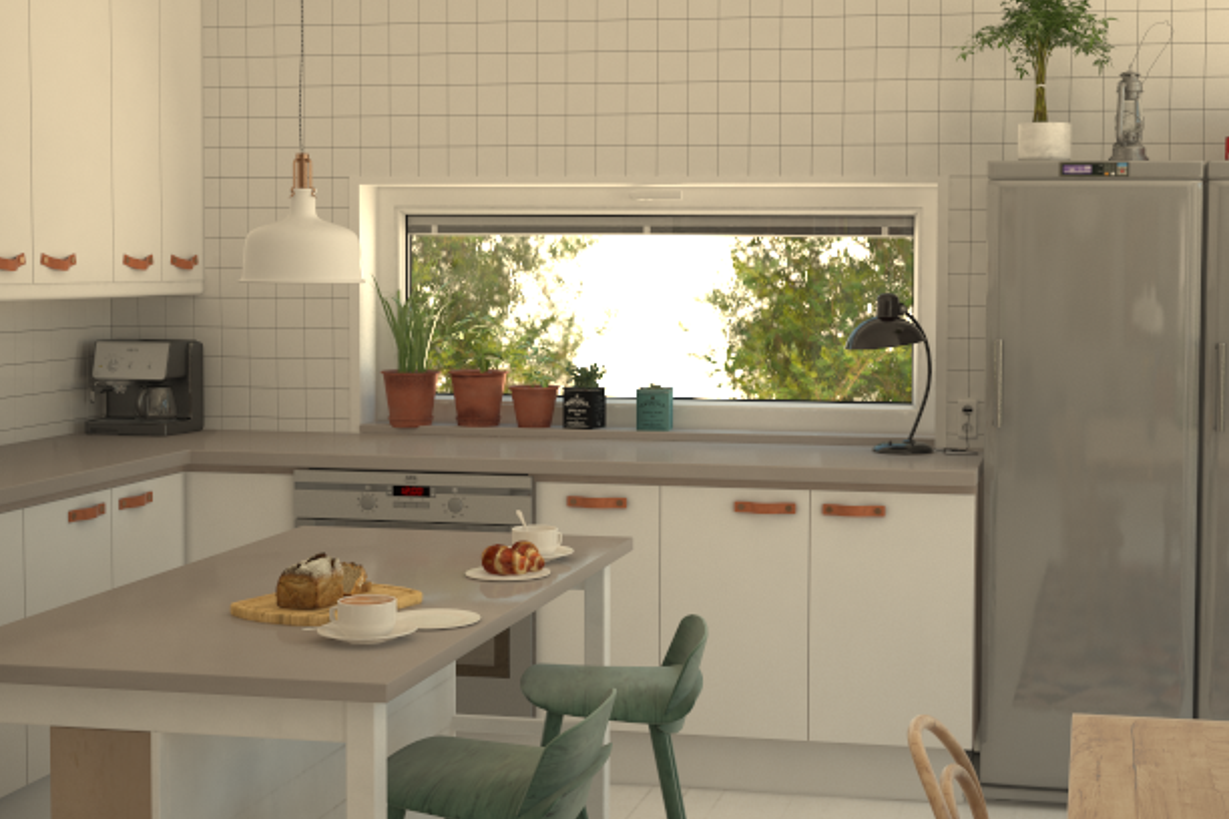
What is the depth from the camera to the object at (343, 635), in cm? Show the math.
Edge pixels: (320, 636), (416, 624)
Actual size parallel to the image plane: about 15.8 cm
Apparent size = sqrt((416 - 320)^2 + (636 - 624)^2) = 97 px
Focal length: about 1780 px
Depth = focal length * actual size / apparent size = 1780 * 15.8 / 97 = 289.9 cm
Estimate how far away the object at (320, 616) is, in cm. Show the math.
Edge pixels: (233, 615), (422, 597)
Actual size parallel to the image plane: about 33.9 cm
Apparent size = sqrt((422 - 233)^2 + (615 - 597)^2) = 190 px
Depth = focal length * actual size / apparent size = 1780 * 33.9 / 190 = 317.6 cm
